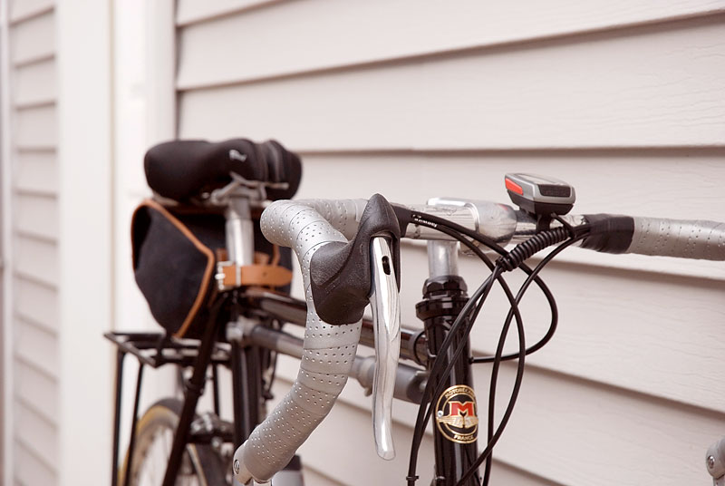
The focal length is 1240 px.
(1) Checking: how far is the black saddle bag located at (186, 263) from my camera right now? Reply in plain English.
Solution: The black saddle bag located at (186, 263) has a depth from the camera of 123.2 cm.
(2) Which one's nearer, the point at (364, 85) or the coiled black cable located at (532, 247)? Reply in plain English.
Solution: The point at (364, 85) and the coiled black cable located at (532, 247) differ in depth, and the closer of them is the coiled black cable located at (532, 247).
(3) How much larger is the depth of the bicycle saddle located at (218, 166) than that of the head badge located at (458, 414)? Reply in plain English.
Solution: Behind the head badge located at (458, 414), at a greater camera distance, sits the bicycle saddle located at (218, 166), by 31.7 cm.
